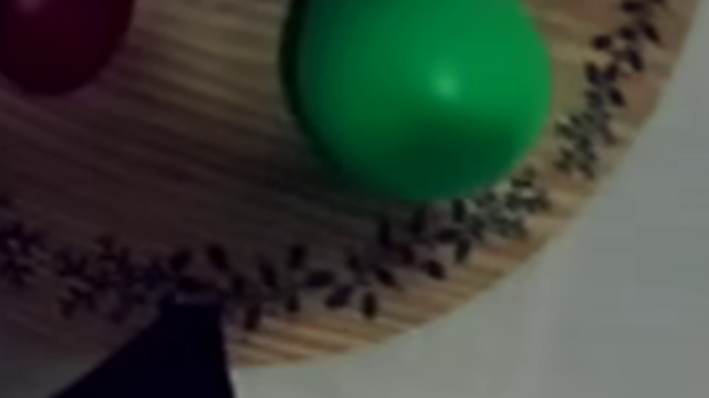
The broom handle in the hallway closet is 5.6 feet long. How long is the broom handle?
5.6 feet
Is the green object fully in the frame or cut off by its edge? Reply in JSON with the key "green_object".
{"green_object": "cut off by the edge"}
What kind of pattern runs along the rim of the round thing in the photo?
Dark leaves and snowflake-like shapes
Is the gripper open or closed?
Can't tell; only one dark tip is visible
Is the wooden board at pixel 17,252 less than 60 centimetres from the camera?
yes
